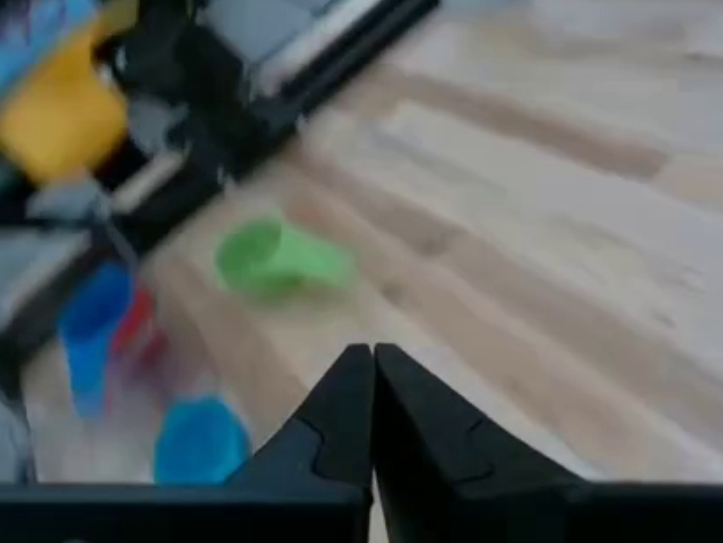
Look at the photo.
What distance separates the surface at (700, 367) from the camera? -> 0.318 metres.
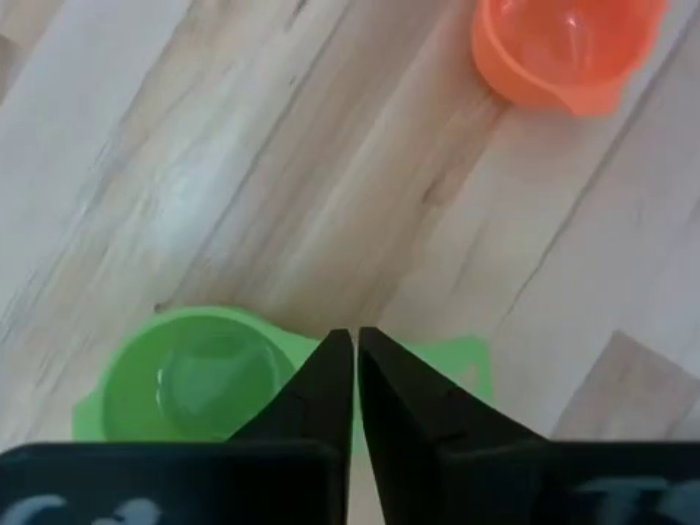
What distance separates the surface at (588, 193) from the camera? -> 0.204 metres.
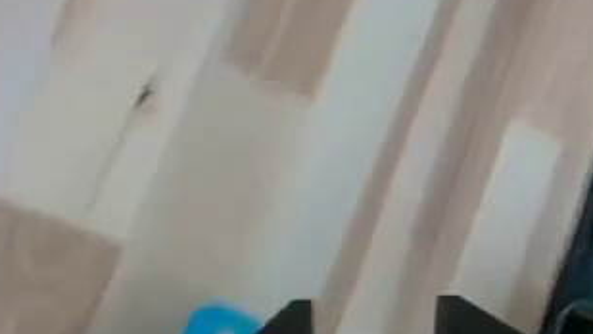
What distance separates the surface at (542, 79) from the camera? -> 0.279 metres.
